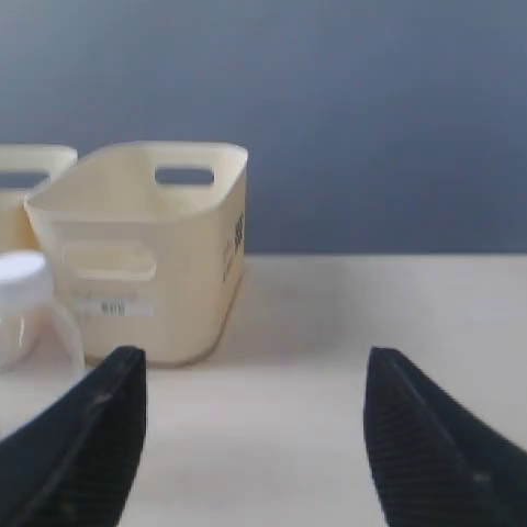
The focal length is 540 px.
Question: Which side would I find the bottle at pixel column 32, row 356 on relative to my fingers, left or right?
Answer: Left.

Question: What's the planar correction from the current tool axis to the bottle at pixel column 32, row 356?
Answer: Left 0.137 m, then down 0.111 m.

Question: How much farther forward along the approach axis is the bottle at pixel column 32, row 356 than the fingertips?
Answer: 0.187 m.

